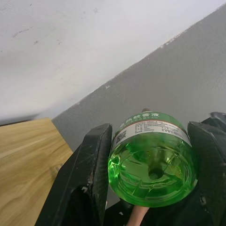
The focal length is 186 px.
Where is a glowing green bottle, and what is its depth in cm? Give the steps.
Pixel: (150, 160)
Opposite edges: (152, 111), (152, 207)
Size in pixels = 207 − 111 = 96 px
True size ≈ 4.7 cm
Distance = focal length × true size / size in pixels = 186 × 4.7 / 96 = 9.1 cm
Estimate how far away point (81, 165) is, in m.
0.06
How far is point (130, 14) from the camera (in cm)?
27.9
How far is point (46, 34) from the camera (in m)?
0.21
